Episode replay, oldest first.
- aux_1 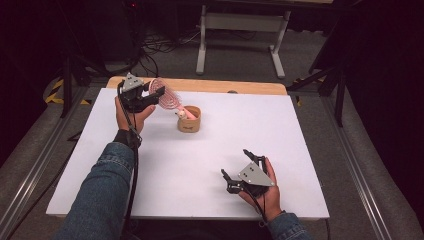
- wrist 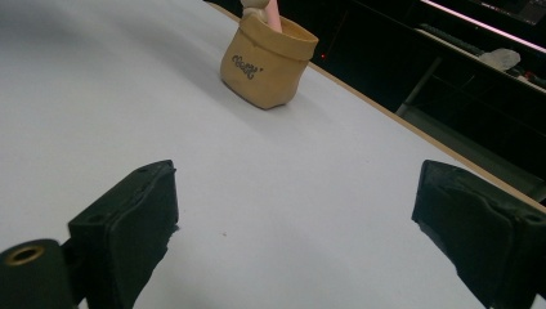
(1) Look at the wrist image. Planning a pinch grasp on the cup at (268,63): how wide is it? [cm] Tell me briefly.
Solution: Probably around 7.8 cm.
